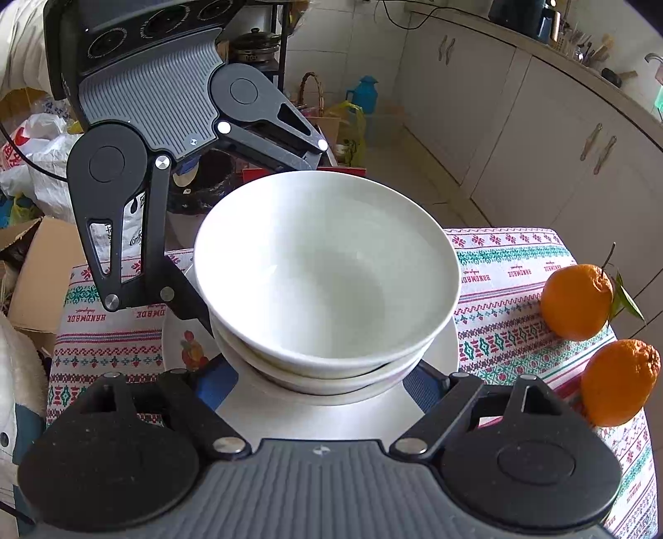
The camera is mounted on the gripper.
### Given the spot at pixel (x=125, y=341) and the spot at pixel (x=476, y=248), return the one closer to the camera.
(a) the spot at pixel (x=476, y=248) (b) the spot at pixel (x=125, y=341)
(b)

### Give me the range from the camera to the spot at pixel (x=336, y=94).
(a) 3.042 metres (b) 6.265 metres (c) 1.477 metres (d) 0.717 metres
(c)

### How far is the spot at pixel (x=524, y=168) from where the picture was taken?
(a) 0.506 metres (b) 0.849 metres
(b)

